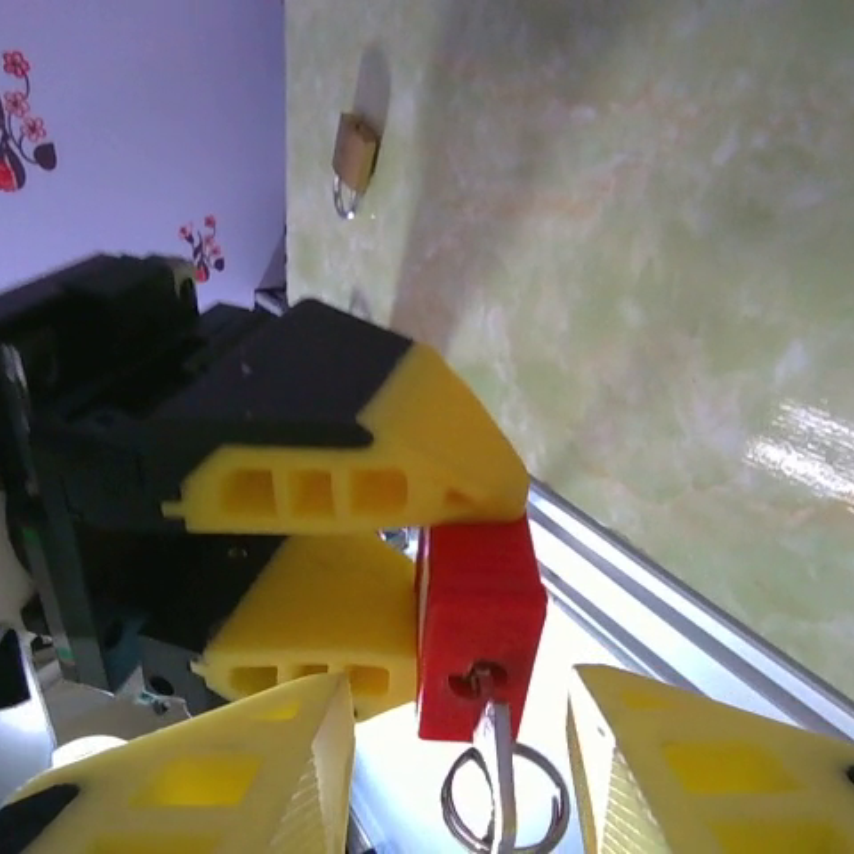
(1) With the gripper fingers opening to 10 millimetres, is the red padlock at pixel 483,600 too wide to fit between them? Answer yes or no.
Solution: Yes.
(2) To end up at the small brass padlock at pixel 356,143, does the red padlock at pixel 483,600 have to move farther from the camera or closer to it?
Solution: Farther.
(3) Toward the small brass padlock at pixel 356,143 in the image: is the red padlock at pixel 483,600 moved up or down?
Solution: Up.
